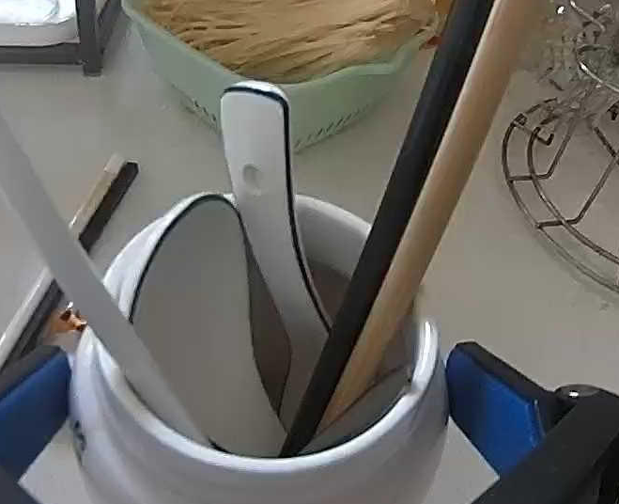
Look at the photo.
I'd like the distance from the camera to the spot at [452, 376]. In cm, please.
12.8cm
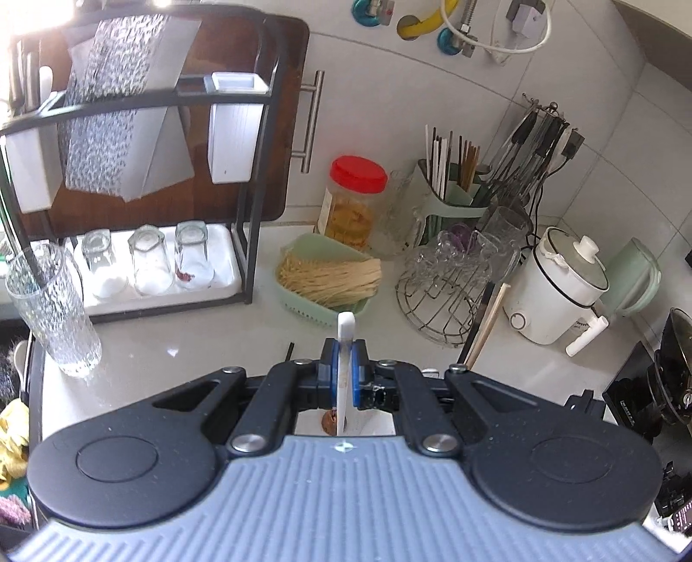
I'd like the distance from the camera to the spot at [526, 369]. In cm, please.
50.6cm
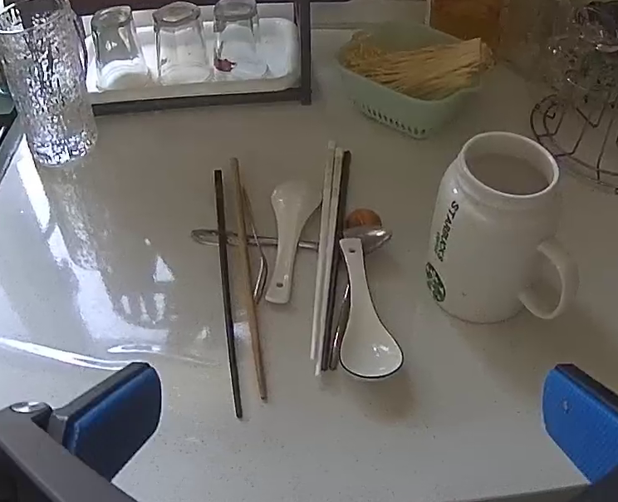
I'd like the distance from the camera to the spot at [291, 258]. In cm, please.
49.4cm
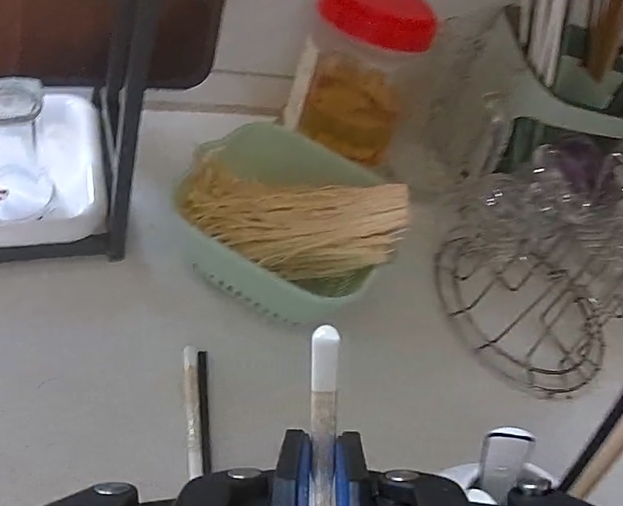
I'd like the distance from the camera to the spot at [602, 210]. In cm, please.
43.4cm
